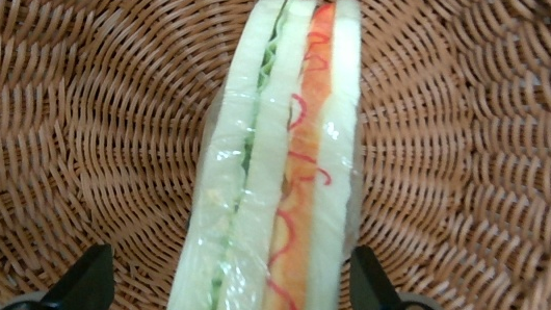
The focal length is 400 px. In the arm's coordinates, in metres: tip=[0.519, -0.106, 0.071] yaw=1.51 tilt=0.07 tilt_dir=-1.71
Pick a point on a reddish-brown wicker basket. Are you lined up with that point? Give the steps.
Reddish-brown wicker basket: pixel (64, 77)
Spot straight below the gripper: (234, 253)
Offset right in the image ≈ -0.098 m
Offset up in the image ≈ 0.069 m
Image right, in the arm's axes = (cos(yaw), sin(yaw)) = (cos(1.51), sin(1.51)) = (0.061, 0.998)
Image up, in the arm's axes = (-sin(yaw), cos(yaw)) = (-0.998, 0.061)
Move = offset right × image right + offset up × image up = -0.098 × (0.061, 0.998) + 0.069 × (-0.998, 0.061) = (-0.075, -0.094) m
Target = tip + move = (0.519, -0.106) + (-0.075, -0.094) = (0.444, -0.200) m
Distance to move = √((-0.075)² + (-0.094)²) = 0.120 m
Lined up (within 0.02 m)? 0.120 ≥ 0.02, so no
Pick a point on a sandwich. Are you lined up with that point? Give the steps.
Sandwich: pixel (283, 181)
Spot straight below the gripper: (234, 253)
Offset right in the image ≈ 0.021 m
Offset up in the image ≈ 0.037 m
Image right, in the arm's axes = (cos(yaw), sin(yaw)) = (cos(1.51), sin(1.51)) = (0.061, 0.998)
Image up, in the arm's axes = (-sin(yaw), cos(yaw)) = (-0.998, 0.061)
Move = offset right × image right + offset up × image up = 0.021 × (0.061, 0.998) + 0.037 × (-0.998, 0.061) = (-0.036, 0.023) m
Target = tip + move = (0.519, -0.106) + (-0.036, 0.023) = (0.483, -0.083) m
Distance to move = √((-0.036)² + 0.023²) = 0.043 m
Lined up (within 0.02 m)? 0.043 ≥ 0.02, so no
